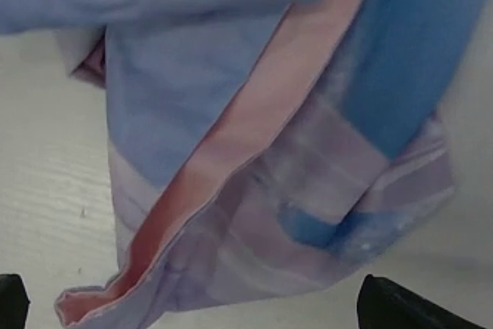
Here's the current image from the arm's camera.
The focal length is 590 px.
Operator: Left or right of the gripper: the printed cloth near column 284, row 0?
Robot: right
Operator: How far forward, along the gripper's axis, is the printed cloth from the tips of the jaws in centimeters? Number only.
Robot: 8.9
